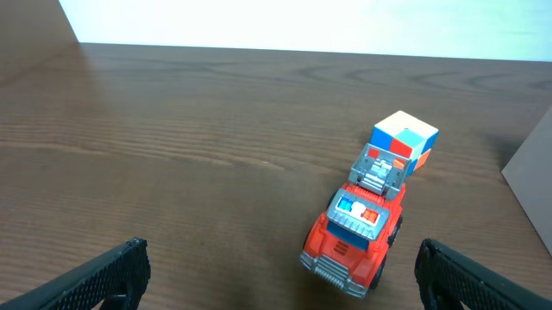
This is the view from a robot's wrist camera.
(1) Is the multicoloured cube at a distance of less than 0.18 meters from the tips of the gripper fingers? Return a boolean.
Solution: false
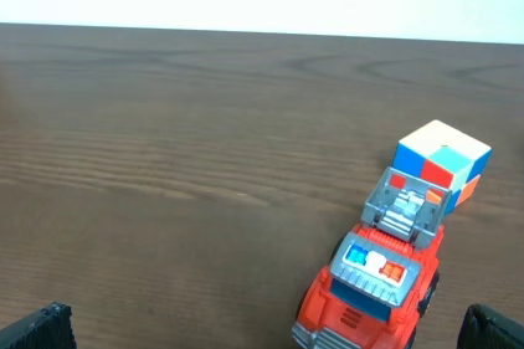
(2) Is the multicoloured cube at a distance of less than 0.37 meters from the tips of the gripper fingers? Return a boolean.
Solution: true
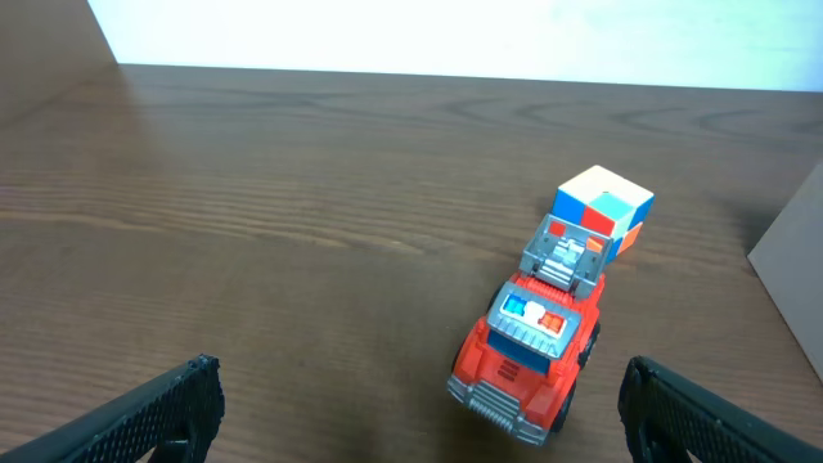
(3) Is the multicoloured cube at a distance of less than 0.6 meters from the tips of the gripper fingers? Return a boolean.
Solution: true
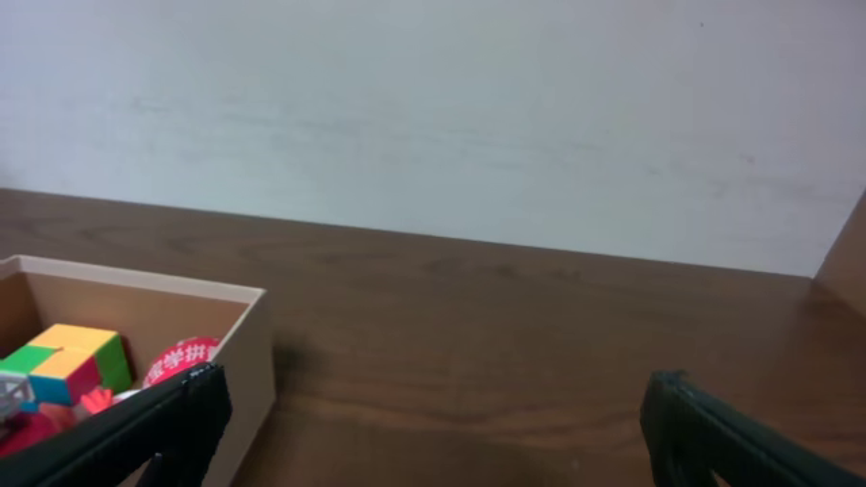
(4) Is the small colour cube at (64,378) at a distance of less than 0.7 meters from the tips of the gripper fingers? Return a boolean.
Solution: true
